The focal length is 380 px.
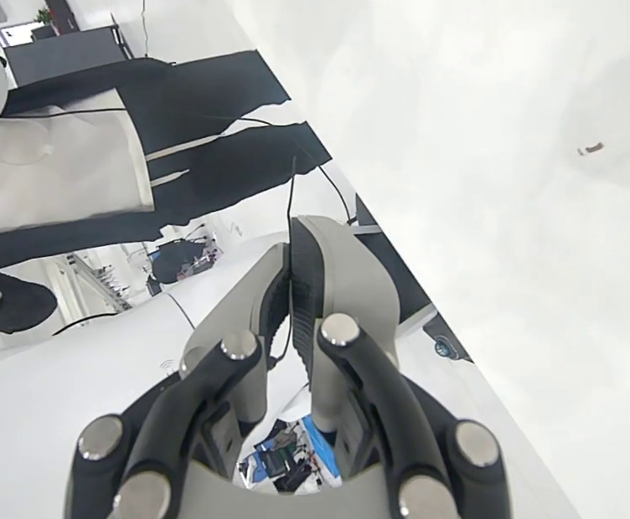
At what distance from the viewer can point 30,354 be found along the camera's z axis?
0.358 meters

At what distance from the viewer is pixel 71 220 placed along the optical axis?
0.657 metres

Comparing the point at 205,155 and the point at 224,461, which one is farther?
the point at 205,155

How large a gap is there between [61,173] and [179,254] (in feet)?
12.374

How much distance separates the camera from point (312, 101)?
399 mm

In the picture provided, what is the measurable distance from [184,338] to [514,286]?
0.311m

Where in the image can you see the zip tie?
[289,211]

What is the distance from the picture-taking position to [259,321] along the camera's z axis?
0.093 m

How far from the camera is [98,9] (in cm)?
403.2

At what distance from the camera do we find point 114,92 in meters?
0.655

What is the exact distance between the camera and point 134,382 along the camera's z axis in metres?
0.365

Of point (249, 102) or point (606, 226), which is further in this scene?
point (249, 102)

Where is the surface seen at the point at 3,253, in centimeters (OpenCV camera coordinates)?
(-54.7, -1.2, 61.3)

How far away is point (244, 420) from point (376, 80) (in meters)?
0.297

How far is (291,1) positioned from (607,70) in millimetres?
291

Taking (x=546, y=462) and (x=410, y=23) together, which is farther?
(x=546, y=462)

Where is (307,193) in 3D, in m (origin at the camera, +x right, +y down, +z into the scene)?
(-0.053, -0.387, 2.149)

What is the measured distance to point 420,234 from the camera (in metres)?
0.347
